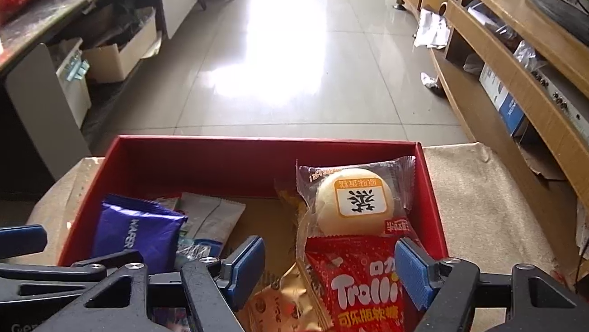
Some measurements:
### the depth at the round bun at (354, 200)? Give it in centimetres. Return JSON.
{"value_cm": 23.2}

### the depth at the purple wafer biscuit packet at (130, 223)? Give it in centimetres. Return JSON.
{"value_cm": 20.6}

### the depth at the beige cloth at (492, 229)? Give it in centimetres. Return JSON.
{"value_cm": 30.4}

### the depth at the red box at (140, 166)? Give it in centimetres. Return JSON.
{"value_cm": 28.3}

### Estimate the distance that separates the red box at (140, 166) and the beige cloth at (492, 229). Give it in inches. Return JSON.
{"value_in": 13.6}

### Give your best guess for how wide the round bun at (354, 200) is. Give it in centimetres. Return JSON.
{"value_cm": 5.5}

